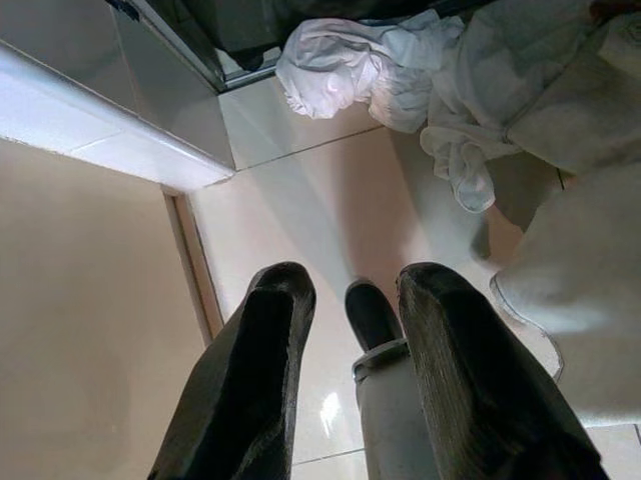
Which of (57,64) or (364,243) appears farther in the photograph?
(364,243)

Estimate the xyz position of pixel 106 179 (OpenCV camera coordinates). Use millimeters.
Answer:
(-241, -69, 453)

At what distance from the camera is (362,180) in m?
0.646

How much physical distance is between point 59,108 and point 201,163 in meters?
0.252

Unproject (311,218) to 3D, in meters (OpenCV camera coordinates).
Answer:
(-0.018, -0.037, 0.664)

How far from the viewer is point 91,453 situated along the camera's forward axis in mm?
359

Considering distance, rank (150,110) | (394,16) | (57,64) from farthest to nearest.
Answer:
(394,16)
(150,110)
(57,64)

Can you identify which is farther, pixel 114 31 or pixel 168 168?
pixel 168 168

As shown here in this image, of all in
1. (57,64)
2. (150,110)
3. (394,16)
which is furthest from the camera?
(394,16)

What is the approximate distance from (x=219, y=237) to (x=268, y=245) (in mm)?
84

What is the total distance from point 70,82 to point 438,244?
20.33 inches

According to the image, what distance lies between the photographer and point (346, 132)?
2.106ft

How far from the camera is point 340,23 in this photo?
556mm

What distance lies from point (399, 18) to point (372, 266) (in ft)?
1.228

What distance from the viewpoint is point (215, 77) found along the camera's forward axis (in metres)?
0.641

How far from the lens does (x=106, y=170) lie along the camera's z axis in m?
0.455

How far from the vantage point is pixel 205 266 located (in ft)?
2.237

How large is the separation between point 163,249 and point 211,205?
0.133 m

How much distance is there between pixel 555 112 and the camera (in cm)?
48.6

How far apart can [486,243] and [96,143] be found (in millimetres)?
534

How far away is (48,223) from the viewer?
14.08 inches

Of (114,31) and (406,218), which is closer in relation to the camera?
(114,31)

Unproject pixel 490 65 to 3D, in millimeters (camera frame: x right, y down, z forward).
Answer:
(226, -238, 547)
